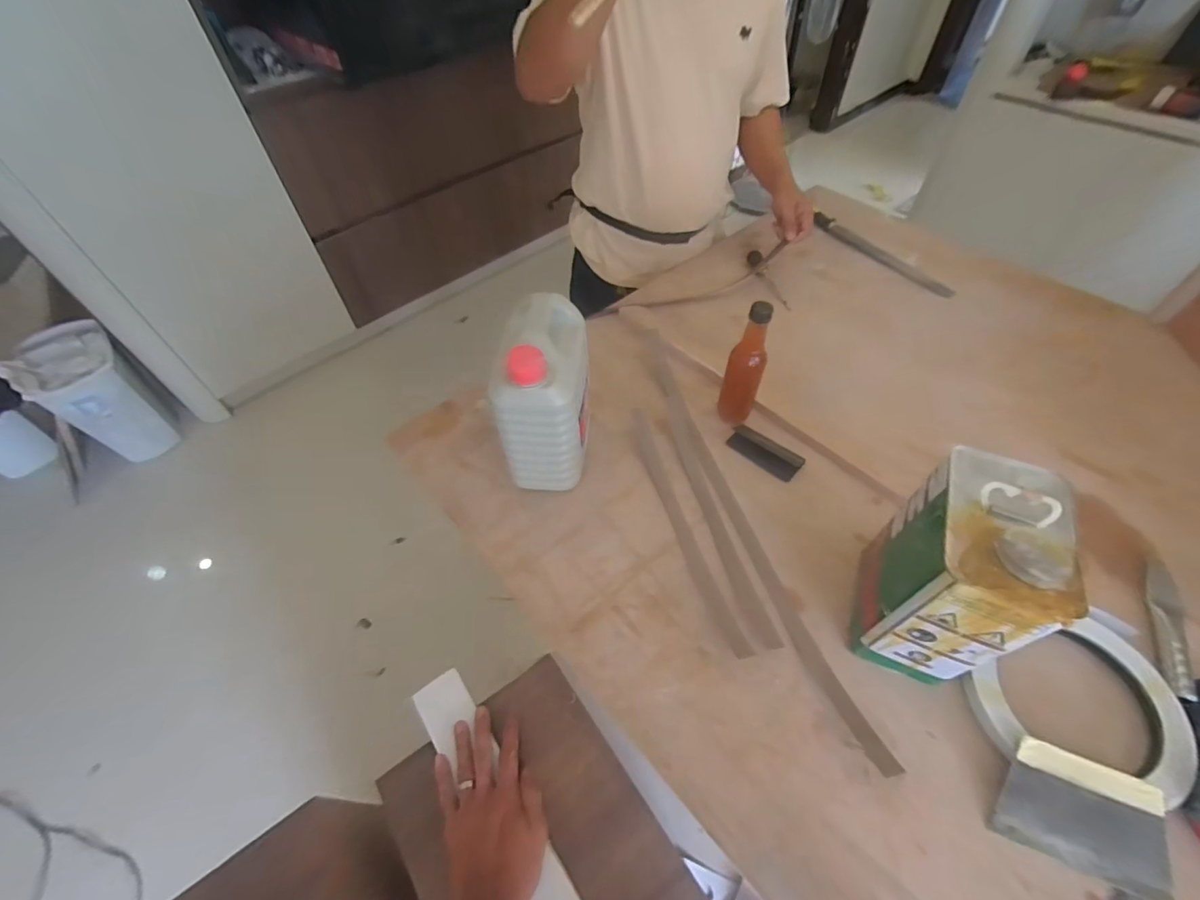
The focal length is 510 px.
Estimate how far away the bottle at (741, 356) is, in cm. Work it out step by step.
Endpoints: (767, 301), (728, 424)
Real span ≈ 19.0 cm
Span in pixels = sqrt((767 - 728)^2 + (424 - 301)^2) = 129 px
Distance = focal length * real span / span in pixels = 510 * 19.0 / 129 = 75.1 cm
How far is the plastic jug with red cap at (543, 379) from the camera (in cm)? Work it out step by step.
Endpoints: (541, 292), (540, 491)
Real span ≈ 27.4 cm
Span in pixels = sqrt((541 - 540)^2 + (491 - 292)^2) = 199 px
Distance = focal length * real span / span in pixels = 510 * 27.4 / 199 = 70.2 cm
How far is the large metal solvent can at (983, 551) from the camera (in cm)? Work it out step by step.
Endpoints: (853, 599), (1087, 599)
Real span ≈ 25.1 cm
Span in pixels = 1087 - 853 = 234 px
Distance = focal length * real span / span in pixels = 510 * 25.1 / 234 = 54.7 cm
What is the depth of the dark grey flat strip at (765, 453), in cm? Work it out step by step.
Endpoints: (732, 433), (797, 473)
Real span ≈ 11.7 cm
Span in pixels = sqrt((797 - 732)^2 + (473 - 433)^2) = 76 px
Distance = focal length * real span / span in pixels = 510 * 11.7 / 76 = 78.5 cm
